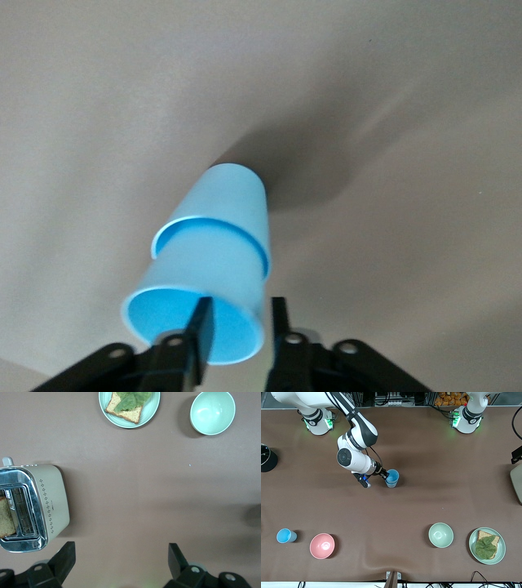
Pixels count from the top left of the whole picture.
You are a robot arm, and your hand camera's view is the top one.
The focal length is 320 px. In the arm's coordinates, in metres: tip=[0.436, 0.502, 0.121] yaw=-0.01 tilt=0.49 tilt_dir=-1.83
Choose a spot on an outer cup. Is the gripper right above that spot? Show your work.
Outer cup: at (239, 192)
Going straight down, the gripper lands at: (265, 197)
Error right in the image ≈ -0.013 m
Error up in the image ≈ 0.028 m
Image right, in the arm's axes = (cos(yaw), sin(yaw)) = (cos(-0.01), sin(-0.01)) = (1.000, -0.010)
Image up, in the arm's axes = (-sin(yaw), cos(yaw)) = (0.010, 1.000)
Move = error right × image right + error up × image up = -0.013 × (1.000, -0.010) + 0.028 × (0.010, 1.000) = (-0.013, 0.028) m
Target = tip + move = (0.436, 0.502) + (-0.013, 0.028) = (0.423, 0.530) m
Length of the move = √((-0.013)² + 0.028²) = 0.031 m
Lined up (within 0.02 m)? 0.031 ≥ 0.02, so no
